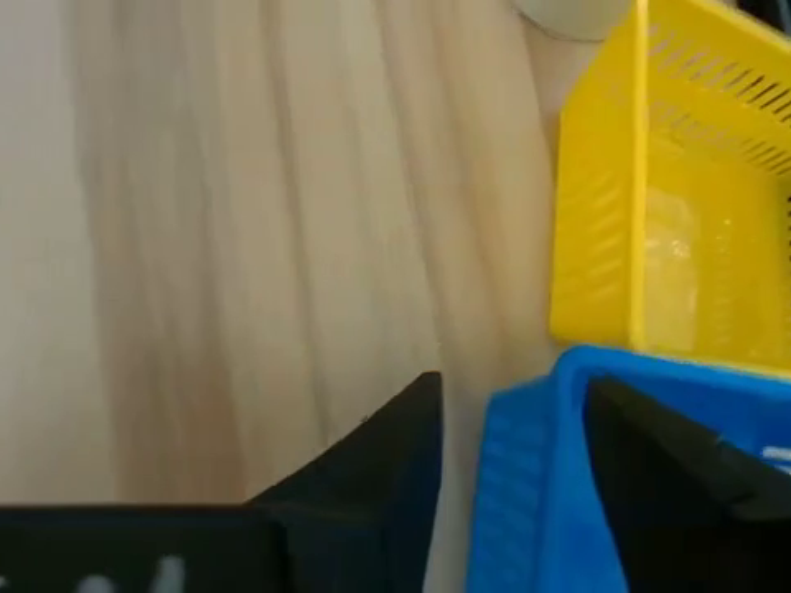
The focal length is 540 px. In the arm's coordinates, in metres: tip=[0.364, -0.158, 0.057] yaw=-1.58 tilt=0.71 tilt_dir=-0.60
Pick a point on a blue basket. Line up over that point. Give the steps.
Blue basket: at (526, 478)
Spot straight below the gripper: (419, 398)
Gap right in the picture ≈ 0.013 m
Gap up in the picture ≈ -0.020 m
Picture right, in the arm's axes = (cos(yaw), sin(yaw)) = (cos(-1.58), sin(-1.58)) = (-0.009, -1.000)
Picture up, in the arm's axes = (-sin(yaw), cos(yaw)) = (1.000, -0.009)
Move = gap right * picture right + gap up * picture up = 0.013 * (-0.009, -1.000) + (-0.020) * (1.000, -0.009) = (-0.020, -0.013) m
Target = tip + move = (0.364, -0.158) + (-0.020, -0.013) = (0.344, -0.171) m
Length of the move = sqrt((-0.020)^2 + (-0.013)^2) = 0.024 m
Lined up to begin with (within 0.02 m)? 0.024 >= 0.02, so no
